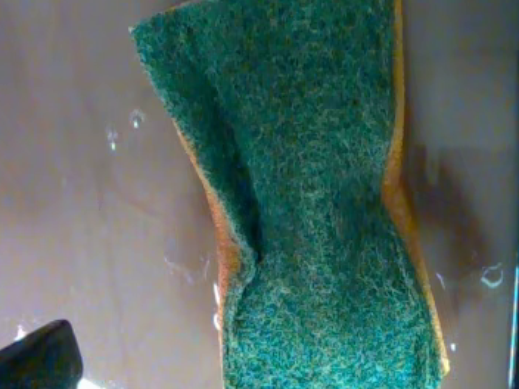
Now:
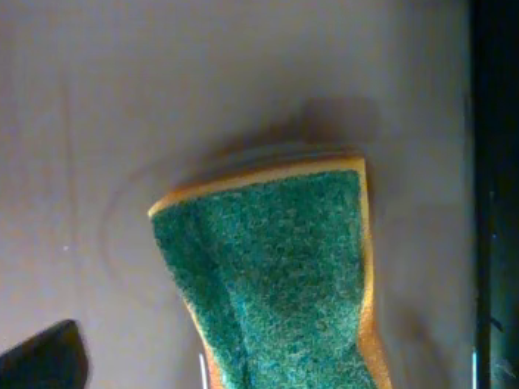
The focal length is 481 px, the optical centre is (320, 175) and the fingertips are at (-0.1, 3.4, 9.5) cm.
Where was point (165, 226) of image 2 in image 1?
[150, 37]
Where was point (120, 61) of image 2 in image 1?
out of view
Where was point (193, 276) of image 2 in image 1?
[189, 103]
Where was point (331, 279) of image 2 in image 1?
[356, 104]
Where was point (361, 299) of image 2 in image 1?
[390, 137]
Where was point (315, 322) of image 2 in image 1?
[336, 157]
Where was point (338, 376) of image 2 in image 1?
[361, 227]
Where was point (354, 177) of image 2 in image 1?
out of view
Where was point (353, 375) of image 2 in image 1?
[378, 227]
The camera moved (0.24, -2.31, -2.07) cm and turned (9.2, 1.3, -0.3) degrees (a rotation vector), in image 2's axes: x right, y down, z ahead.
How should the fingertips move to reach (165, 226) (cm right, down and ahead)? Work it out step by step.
Match in image 1: (150, 37)
Lens distortion: small
With the camera's turn undone = (150, 37) rotated by (-9.2, -1.3, 0.3) degrees = (144, 116)
Shift in y = 116 - 226 = -110 px
Pixels from centre = 116 - 175 = -59 px
Depth = (focal length * move down - pixels from centre * move ahead) / shift = (481 * (-2.31) - (-59) * (-2.07)) / (-110) = (-1111.11 - 122.13) / (-110) = -1233.24 / (-110) = 11.2 cm
Right of the camera = (x - centre x) * depth / focal length = (165 - 320) * 11.2 / 481 = -3.6 cm
Down from the camera = (y - centre y) * depth / focal length = (226 - 175) * 11.2 / 481 = 1.2 cm
From the fingertips = (right, down, depth) - fingertips = (-3.6, 1.2, 11.2) - (-0.1, 3.4, 9.5) = (-3.5, -2.2, 1.7) cm
Would closing now pinch that exact spot? no
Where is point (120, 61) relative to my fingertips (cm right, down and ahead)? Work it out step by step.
Match in image 1: out of view, so can't triangulate
Depth by eye ~ 13.7 cm
Right of the camera = (x - centre x) * depth / focal length = (120 - 320) * 13.7 / 481 = -5.7 cm
Down from the camera = (y - centre y) * depth / focal length = (61 - 175) * 13.7 / 481 = -3.2 cm
From the fingertips = (right, down, depth) - fingertips = (-5.7, -3.2, 13.7) - (-0.1, 3.4, 9.5) = (-5.6, -6.6, 4.2) cm
Would closing now pinch that exact spot? no
